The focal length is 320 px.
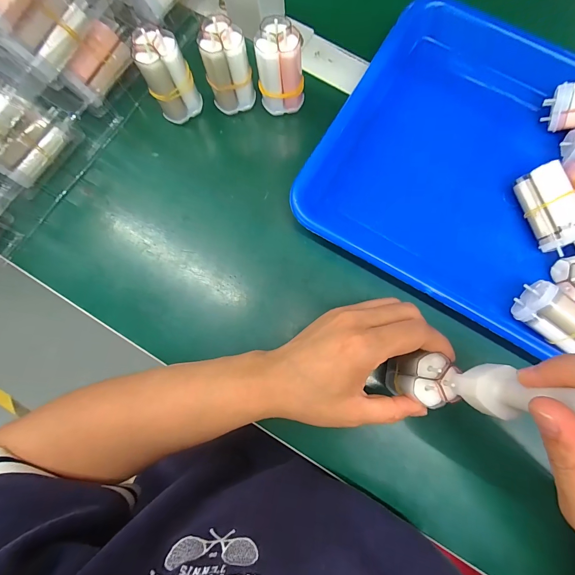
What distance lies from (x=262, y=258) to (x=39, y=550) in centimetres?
22.4

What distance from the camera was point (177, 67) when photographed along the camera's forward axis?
0.869 feet

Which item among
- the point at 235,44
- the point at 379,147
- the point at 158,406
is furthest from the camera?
the point at 379,147

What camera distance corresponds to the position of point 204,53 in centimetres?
25.5

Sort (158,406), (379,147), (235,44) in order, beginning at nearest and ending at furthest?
(158,406) → (235,44) → (379,147)

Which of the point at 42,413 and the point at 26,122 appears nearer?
the point at 42,413

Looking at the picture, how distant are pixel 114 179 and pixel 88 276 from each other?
0.093 metres

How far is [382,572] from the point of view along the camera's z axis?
0.609 feet

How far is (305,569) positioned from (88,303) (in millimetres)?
256

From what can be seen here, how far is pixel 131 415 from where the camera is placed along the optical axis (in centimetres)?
21.9

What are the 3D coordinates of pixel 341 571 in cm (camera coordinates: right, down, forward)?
(3.1, 16.2, 17.6)

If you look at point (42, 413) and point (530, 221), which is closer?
point (42, 413)

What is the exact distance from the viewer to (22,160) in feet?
0.929

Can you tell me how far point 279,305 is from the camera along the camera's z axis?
0.280 metres

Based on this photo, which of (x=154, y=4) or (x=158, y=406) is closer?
(x=158, y=406)

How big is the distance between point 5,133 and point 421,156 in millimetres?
339

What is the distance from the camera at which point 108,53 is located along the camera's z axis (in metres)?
0.301

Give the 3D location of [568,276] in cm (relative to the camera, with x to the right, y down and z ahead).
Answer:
(22.3, -0.8, 24.5)

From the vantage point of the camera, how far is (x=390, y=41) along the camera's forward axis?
0.284m

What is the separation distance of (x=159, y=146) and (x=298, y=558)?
33.9 centimetres

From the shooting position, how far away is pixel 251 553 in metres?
0.164

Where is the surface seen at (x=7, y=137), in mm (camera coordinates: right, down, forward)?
(-216, -116, 268)

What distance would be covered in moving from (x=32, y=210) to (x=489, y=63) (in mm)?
436
